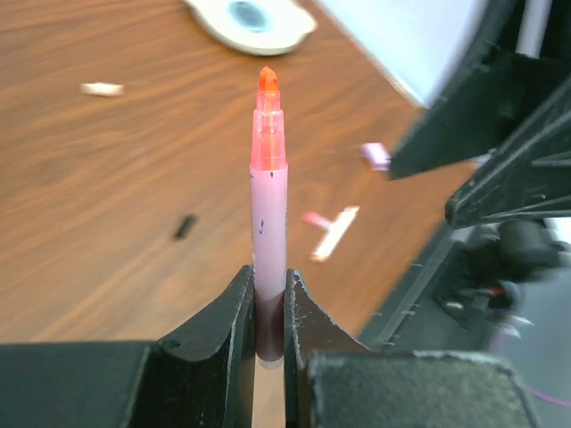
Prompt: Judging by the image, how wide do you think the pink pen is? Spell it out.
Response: one centimetre

